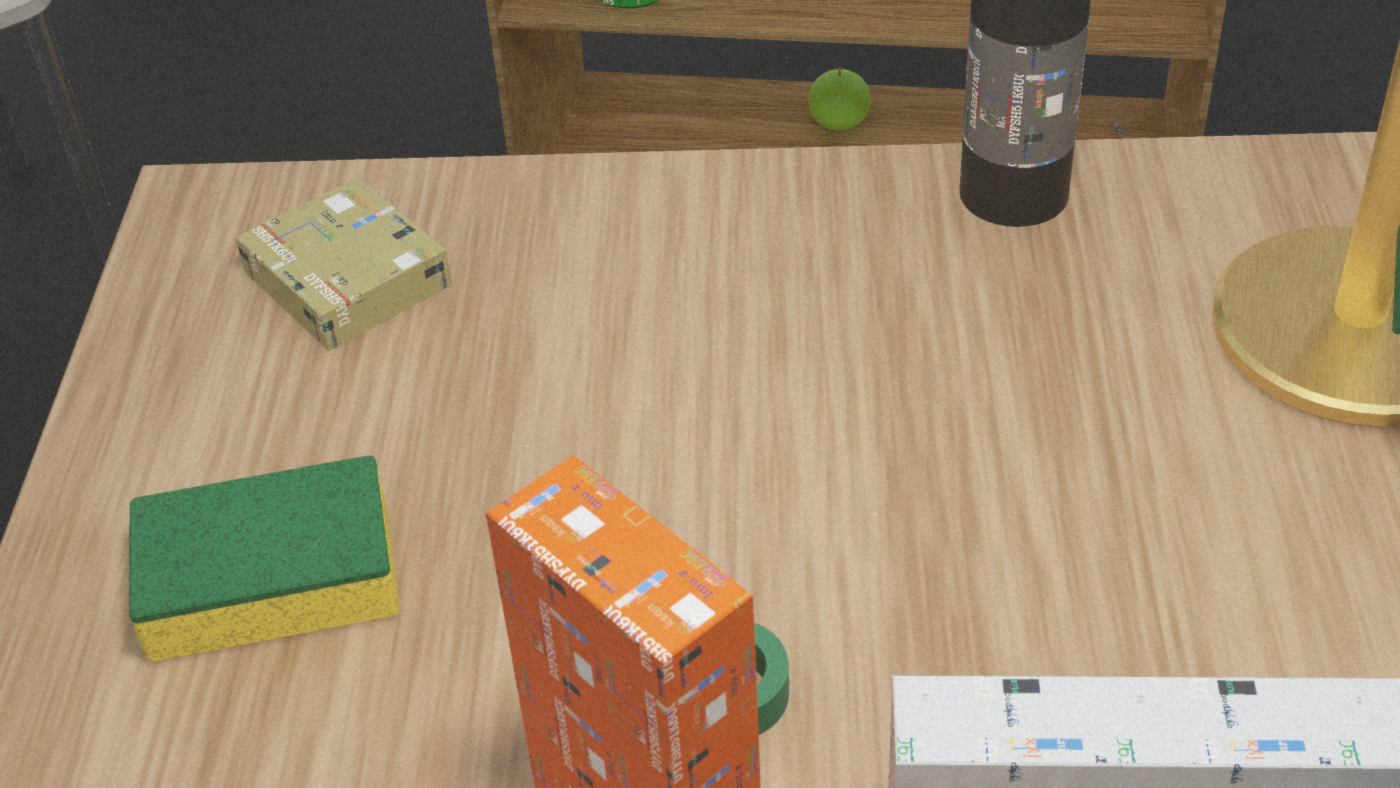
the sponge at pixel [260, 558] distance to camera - 84 cm
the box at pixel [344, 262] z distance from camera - 99 cm
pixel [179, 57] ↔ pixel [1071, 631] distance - 226 cm
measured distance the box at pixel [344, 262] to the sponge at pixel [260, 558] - 21 cm
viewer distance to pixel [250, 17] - 287 cm
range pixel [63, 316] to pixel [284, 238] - 149 cm
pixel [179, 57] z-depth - 280 cm
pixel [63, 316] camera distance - 239 cm
